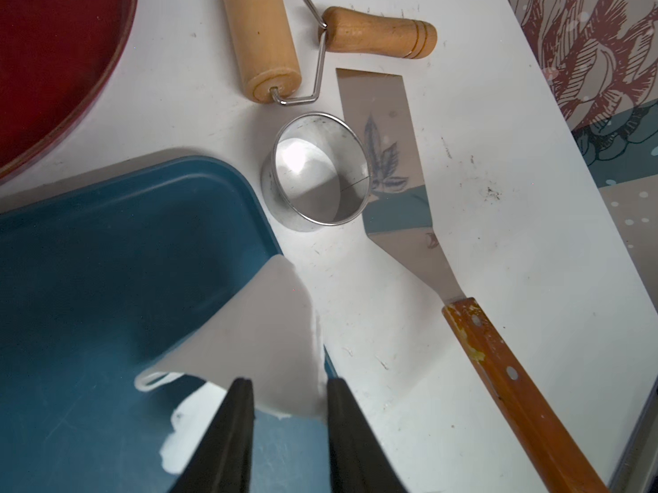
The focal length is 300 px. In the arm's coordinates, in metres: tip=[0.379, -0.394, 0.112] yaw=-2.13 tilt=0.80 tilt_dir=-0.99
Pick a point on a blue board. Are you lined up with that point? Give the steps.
Blue board: at (26, 310)
Spot straight below the gripper: (293, 389)
Gap right in the picture ~ -0.100 m
Gap up in the picture ~ 0.021 m
Picture right, in the arm's axes = (cos(yaw), sin(yaw)) = (cos(-2.13), sin(-2.13)) = (-0.531, -0.848)
Picture up, in the arm's axes = (-sin(yaw), cos(yaw)) = (0.848, -0.531)
Move = gap right * picture right + gap up * picture up = -0.100 * (-0.531, -0.848) + 0.021 * (0.848, -0.531) = (0.071, 0.074) m
Target = tip + move = (0.379, -0.394) + (0.071, 0.074) = (0.450, -0.320) m
Distance to move = sqrt(0.071**2 + 0.074**2) = 0.103 m
Lined up (within 0.02 m)? 0.103 >= 0.02, so no
